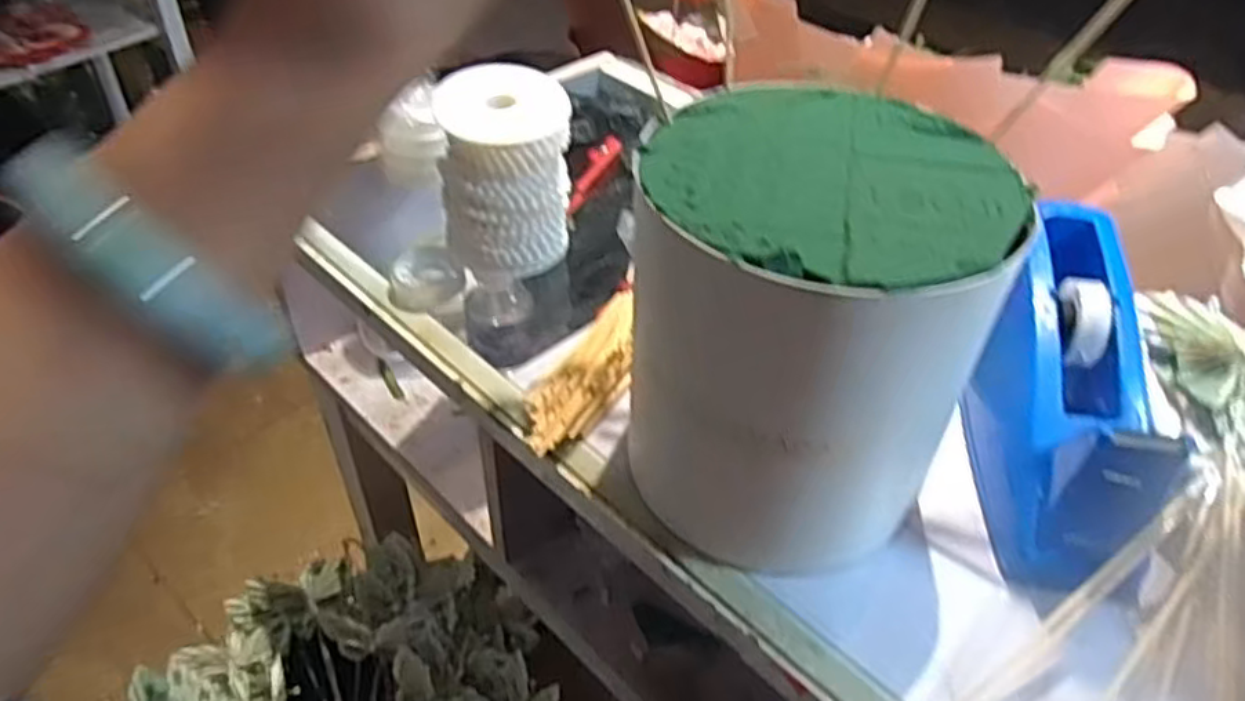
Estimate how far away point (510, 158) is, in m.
0.571
